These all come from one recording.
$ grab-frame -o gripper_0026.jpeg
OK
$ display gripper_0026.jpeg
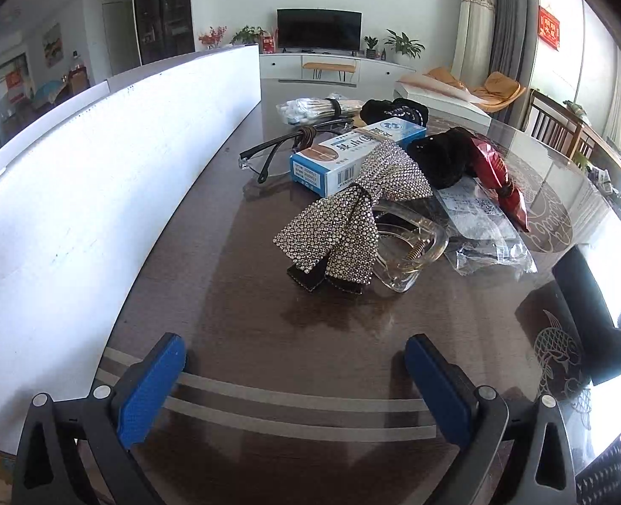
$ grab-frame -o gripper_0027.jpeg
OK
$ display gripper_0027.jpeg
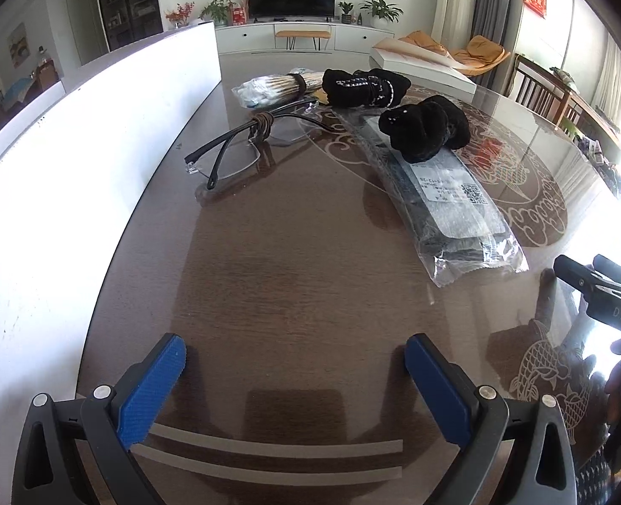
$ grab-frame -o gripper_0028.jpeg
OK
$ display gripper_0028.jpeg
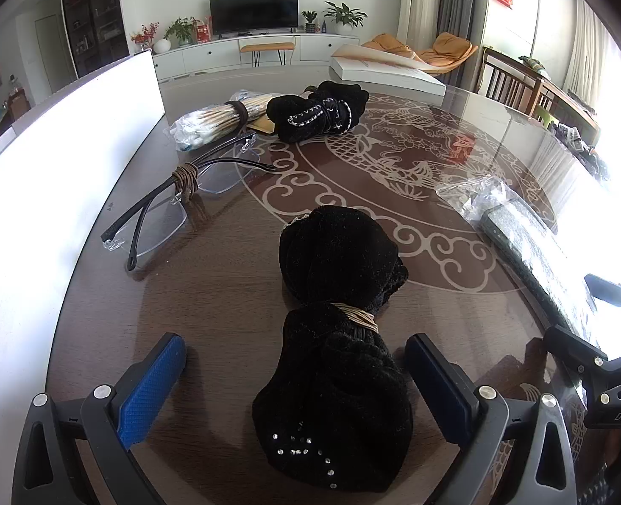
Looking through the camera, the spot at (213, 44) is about 1.880 m away.
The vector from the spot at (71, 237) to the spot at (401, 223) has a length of 0.233 m.
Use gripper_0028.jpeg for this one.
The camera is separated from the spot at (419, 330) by 0.121 m.
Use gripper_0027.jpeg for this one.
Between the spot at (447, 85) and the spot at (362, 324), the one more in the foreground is the spot at (362, 324).
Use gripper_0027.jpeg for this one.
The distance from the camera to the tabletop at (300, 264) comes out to 0.140 m.
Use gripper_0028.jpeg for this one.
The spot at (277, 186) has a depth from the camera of 0.183 m.
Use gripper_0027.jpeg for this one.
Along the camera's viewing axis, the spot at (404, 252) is 0.148 m out.
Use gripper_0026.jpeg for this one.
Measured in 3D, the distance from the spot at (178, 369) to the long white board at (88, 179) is 0.097 m.
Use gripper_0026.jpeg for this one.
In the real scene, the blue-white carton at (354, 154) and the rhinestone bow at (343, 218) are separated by 0.102 m, point to point.
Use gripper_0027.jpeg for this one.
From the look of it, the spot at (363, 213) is 0.164 m from the camera.
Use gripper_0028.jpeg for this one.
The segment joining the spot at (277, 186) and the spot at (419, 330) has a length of 0.133 m.
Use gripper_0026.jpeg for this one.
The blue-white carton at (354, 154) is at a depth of 0.189 m.
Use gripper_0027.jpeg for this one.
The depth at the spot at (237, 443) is 0.087 m.
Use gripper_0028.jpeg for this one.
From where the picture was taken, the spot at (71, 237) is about 0.127 m away.
